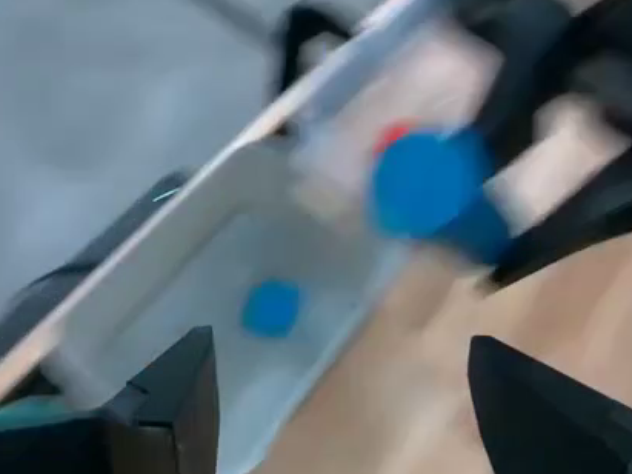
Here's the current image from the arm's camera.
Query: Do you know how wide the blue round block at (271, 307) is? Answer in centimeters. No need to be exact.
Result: Somewhere near 4 cm.
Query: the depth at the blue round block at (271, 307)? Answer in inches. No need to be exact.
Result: The depth is 14 in.
